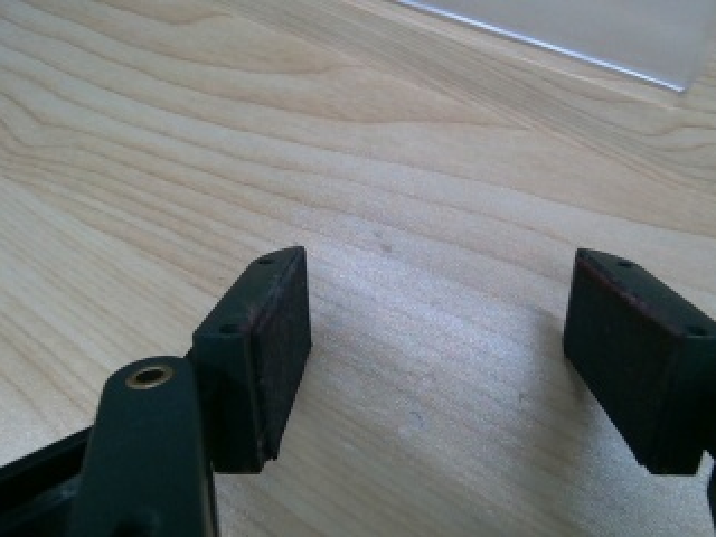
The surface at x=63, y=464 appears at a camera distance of 0.066 meters.
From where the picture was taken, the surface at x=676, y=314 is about 0.067 meters away.
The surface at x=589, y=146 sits 0.134 meters from the camera.
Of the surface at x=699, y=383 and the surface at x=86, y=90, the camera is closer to the surface at x=699, y=383.
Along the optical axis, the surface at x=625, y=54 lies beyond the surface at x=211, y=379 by 0.079 meters.
